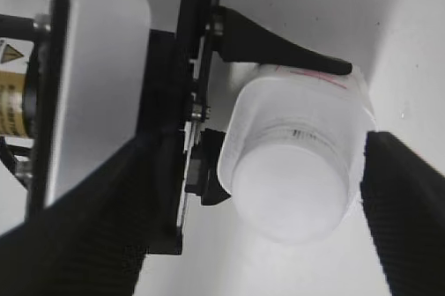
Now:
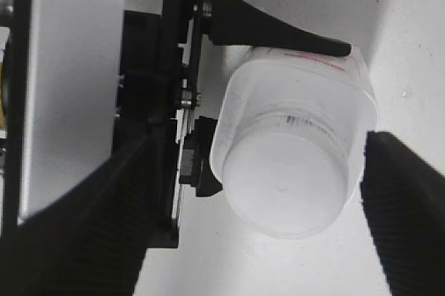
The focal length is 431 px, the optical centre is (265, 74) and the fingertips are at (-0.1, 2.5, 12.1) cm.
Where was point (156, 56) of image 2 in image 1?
[170, 70]
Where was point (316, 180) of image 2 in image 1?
[319, 189]
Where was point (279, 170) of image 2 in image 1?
[284, 180]
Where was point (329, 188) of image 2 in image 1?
[330, 198]
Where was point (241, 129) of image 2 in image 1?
[249, 141]
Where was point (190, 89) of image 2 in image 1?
[201, 102]
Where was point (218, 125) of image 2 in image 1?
[227, 137]
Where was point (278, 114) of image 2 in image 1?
[284, 128]
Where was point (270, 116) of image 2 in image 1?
[277, 130]
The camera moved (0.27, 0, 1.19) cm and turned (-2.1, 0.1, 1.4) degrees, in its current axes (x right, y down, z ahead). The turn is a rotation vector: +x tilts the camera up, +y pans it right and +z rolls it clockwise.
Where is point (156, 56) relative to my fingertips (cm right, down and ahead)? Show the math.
Same point in image 1: (170, 70)
Lens distortion: small
Corrected for the turn = (170, 70) rotated by (2.1, -0.1, -1.4) degrees = (169, 57)
Shift in x = 169 − 156 = 13 px
Pixels from centre = 169 − 265 = -96 px
Depth = (focal length × move right − pixels from centre × move ahead) / shift = (431 × 0.27 − (-96) × 1.19) / 13 = (116.37 − (-114.24)) / 13 = 230.61 / 13 = 17.7 cm
Right of the camera = (x − centre x) × depth / focal length = (156 − 265) × 17.7 / 431 = -4.5 cm
Down from the camera = (y − centre y) × depth / focal length = (56 − 74) × 17.7 / 431 = -0.7 cm
From the fingertips = (right, down, depth) − fingertips = (-4.5, -0.7, 17.7) − (-0.1, 2.5, 12.1) = (-4.4, -3.2, 5.6) cm
Would the fingertips close on that exact spot? no
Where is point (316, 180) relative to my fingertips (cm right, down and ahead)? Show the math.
Same point in image 1: (319, 189)
Lens distortion: small
Corrected for the turn = (319, 189) rotated by (2.1, -0.1, -1.4) degrees = (320, 171)
Shift in y = 171 − 180 = -9 px, too small to triangulate
Estimated depth ≈ 13.0 cm
Right of the camera = (x − centre x) × depth / focal length = (316 − 265) × 13.0 / 431 = 1.5 cm
Down from the camera = (y − centre y) × depth / focal length = (180 − 74) × 13.0 / 431 = 3.2 cm
From the fingertips = (right, down, depth) − fingertips = (1.5, 3.2, 13.0) − (-0.1, 2.5, 12.1) = (1.6, 0.7, 0.9) cm
Would the fingertips close on that exact spot? maybe
